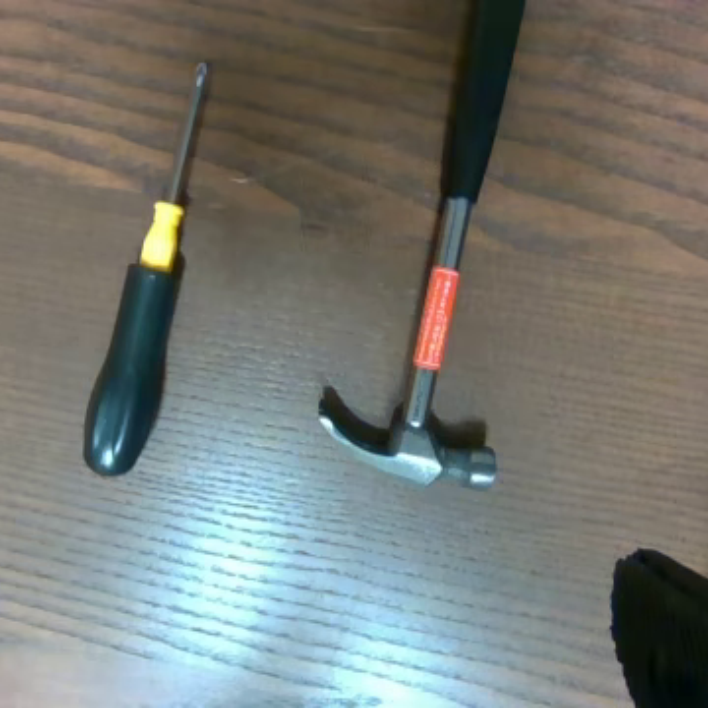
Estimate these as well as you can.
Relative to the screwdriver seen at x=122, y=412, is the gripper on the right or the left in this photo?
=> right
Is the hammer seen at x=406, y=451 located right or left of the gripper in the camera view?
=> right
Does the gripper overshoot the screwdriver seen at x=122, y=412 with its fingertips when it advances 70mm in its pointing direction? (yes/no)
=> no
